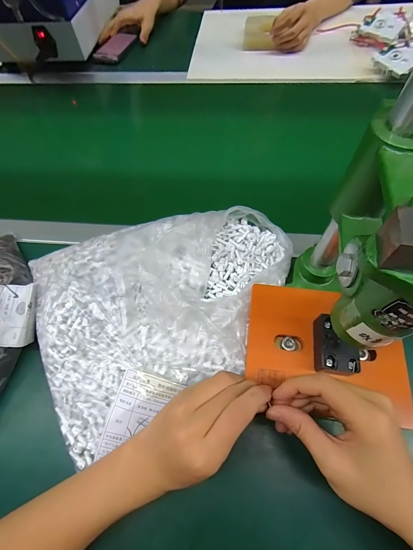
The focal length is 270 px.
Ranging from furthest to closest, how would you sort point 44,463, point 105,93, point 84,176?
point 84,176 → point 105,93 → point 44,463

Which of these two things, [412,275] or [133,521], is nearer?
[412,275]

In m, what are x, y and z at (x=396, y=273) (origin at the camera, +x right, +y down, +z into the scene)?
(0.087, -0.001, 0.124)

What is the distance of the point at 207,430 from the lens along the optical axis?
20.3 centimetres

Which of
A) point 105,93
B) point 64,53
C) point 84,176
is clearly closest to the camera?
point 64,53

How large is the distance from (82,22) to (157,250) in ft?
2.014

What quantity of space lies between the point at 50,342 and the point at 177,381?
0.501 feet

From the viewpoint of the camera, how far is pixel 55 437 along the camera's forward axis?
322 mm

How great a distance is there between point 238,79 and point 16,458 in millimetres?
783

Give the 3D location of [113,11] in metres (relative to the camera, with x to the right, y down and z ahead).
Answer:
(-0.248, -0.701, 0.722)

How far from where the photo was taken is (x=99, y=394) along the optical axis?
302mm

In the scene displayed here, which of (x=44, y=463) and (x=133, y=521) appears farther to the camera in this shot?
(x=44, y=463)

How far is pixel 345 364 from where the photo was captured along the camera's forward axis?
25.9 cm

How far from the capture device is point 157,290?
315 mm

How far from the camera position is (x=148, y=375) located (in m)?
0.298

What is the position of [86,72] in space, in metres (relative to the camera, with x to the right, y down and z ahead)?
(-0.291, -0.492, 0.661)

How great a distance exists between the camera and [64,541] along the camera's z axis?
0.742 feet

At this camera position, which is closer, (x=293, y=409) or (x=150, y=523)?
(x=293, y=409)

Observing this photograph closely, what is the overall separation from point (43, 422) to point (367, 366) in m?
0.376

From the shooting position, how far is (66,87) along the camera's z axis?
68.3 centimetres

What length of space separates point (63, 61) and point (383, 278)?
0.821m

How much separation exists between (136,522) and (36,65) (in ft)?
2.835

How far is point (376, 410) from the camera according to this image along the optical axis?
190 millimetres
